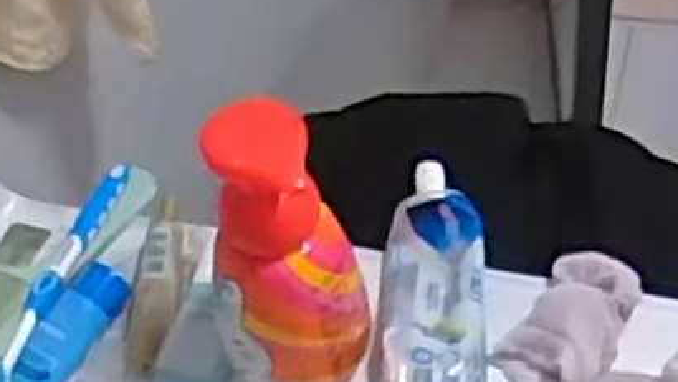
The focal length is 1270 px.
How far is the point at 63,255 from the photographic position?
0.674 metres

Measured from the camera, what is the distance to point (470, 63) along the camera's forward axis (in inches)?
82.69

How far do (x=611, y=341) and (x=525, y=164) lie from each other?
0.601m

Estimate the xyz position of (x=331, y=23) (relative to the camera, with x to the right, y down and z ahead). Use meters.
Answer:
(-0.011, -0.258, 1.976)

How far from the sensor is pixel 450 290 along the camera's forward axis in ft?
2.086

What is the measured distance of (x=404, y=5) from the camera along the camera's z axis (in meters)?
1.989

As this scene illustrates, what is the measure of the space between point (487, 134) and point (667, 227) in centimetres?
19.1

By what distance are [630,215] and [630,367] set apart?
599mm

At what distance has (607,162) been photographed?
1211 mm

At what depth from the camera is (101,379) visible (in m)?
0.640

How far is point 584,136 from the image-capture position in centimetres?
122.7

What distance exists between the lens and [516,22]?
2.067 metres

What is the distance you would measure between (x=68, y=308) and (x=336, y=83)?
142.4 cm

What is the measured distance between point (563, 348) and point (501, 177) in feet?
2.023

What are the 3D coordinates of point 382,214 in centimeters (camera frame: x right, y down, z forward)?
(4.2, 2.2, 120.9)

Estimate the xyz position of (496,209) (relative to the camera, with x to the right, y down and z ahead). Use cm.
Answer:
(15.0, 1.8, 120.0)

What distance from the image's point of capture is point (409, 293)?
64.7 cm
